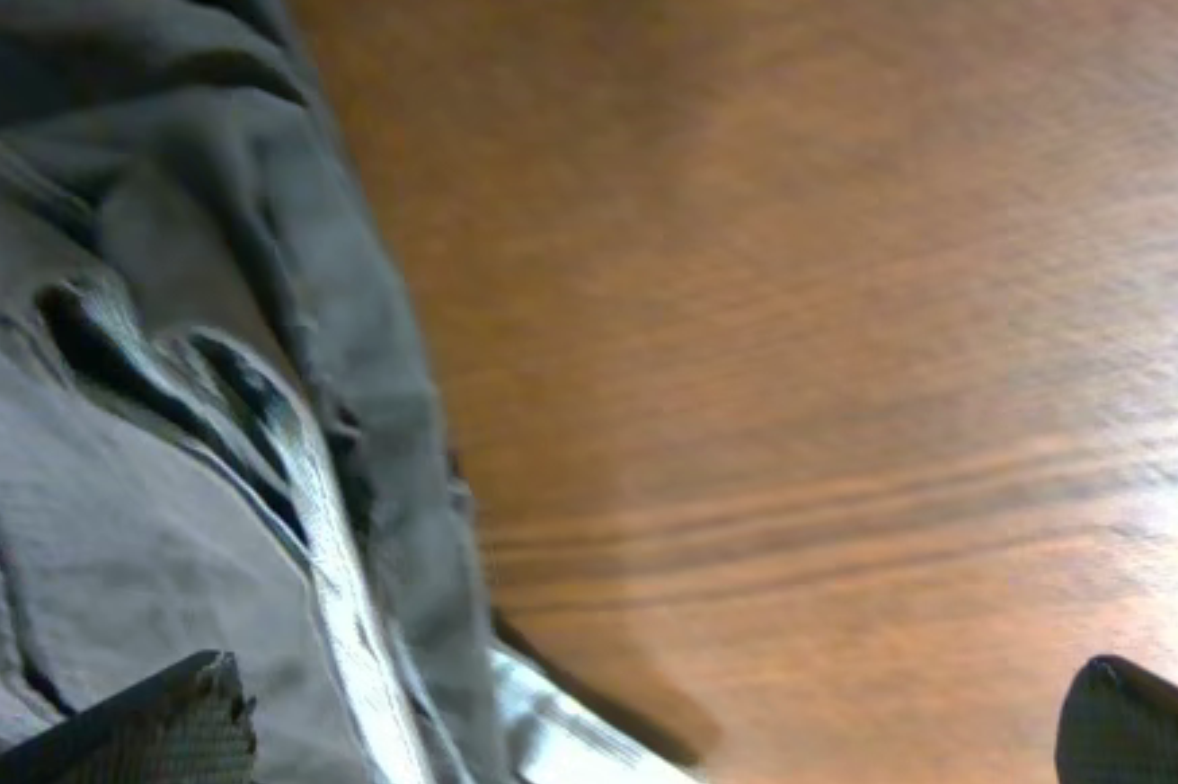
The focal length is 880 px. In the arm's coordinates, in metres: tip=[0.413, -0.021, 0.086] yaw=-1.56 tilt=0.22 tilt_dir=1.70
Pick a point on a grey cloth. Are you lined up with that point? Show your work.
Grey cloth: pixel (119, 416)
Spot straight below the gripper: (763, 341)
Gap right in the picture ≈ -0.129 m
Gap up in the picture ≈ -0.014 m
Picture right, in the arm's axes = (cos(yaw), sin(yaw)) = (cos(-1.56), sin(-1.56)) = (0.011, -1.000)
Picture up, in the arm's axes = (-sin(yaw), cos(yaw)) = (1.000, 0.011)
Move = gap right · picture right + gap up · picture up = -0.129 · (0.011, -1.000) + (-0.014) · (1.000, 0.011) = (-0.015, 0.129) m
New position = tip + move = (0.413, -0.021) + (-0.015, 0.129) = (0.398, 0.108) m
Length of the move = √((-0.015)² + 0.129²) = 0.130 m
Lined up (within 0.02 m)? 0.130 ≥ 0.02, so no
